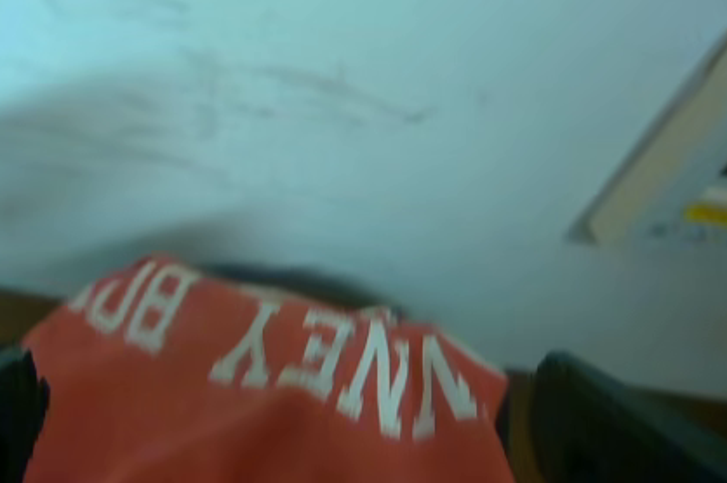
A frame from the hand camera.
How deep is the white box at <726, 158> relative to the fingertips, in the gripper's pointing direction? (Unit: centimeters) That'd be 13.8 centimeters.
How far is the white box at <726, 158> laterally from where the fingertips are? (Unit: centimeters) Approximately 17.8 centimeters to the right.
